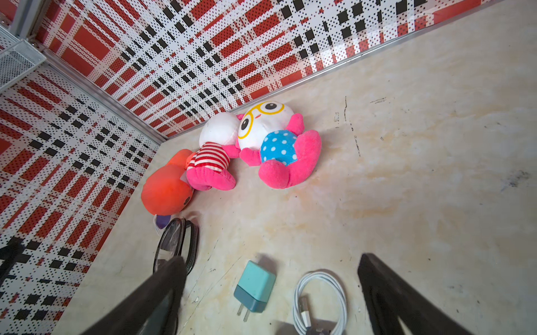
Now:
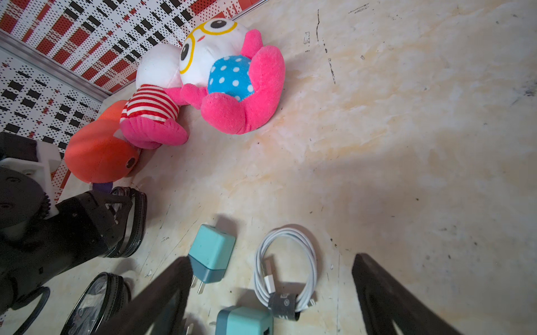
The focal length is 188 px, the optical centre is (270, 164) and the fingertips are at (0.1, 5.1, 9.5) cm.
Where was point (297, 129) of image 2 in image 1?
[329, 189]
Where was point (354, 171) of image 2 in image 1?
[376, 230]
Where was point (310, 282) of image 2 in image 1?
[341, 321]
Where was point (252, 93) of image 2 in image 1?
[295, 160]
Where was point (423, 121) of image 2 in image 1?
[431, 196]
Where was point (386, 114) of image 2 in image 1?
[401, 186]
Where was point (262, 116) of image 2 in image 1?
[302, 176]
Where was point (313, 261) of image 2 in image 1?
[343, 302]
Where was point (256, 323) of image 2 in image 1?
out of view
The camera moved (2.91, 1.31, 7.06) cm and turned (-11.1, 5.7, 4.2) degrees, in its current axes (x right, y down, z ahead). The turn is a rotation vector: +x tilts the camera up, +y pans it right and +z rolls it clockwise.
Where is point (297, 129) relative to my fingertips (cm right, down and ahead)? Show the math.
Match in image 1: (329, 189)
Lens distortion: small, but non-square pixels can throw off triangulation
Estimated depth ≈ 23.3 cm
Right of the camera ≈ 3.4 cm
Down from the camera ≈ -4.0 cm
From the fingertips = (right, down, depth) − fingertips = (3.4, -4.0, 23.3) − (0.1, 5.1, 9.5) = (3.3, -9.1, 13.8) cm
Between the fingers? no
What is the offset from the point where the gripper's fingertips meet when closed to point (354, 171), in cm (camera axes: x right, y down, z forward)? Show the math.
Match in image 1: (376, 230)
Lens distortion: small, but non-square pixels can throw off triangulation
Estimated depth ≈ 18.5 cm
Right of the camera = (x − centre x) × depth / focal length = (354 − 270) × 18.5 / 188 = 8.3 cm
Down from the camera = (y − centre y) × depth / focal length = (171 − 164) × 18.5 / 188 = 0.7 cm
From the fingertips = (right, down, depth) − fingertips = (8.3, 0.7, 18.5) − (0.1, 5.1, 9.5) = (8.2, -4.4, 9.0) cm
Between the fingers? no
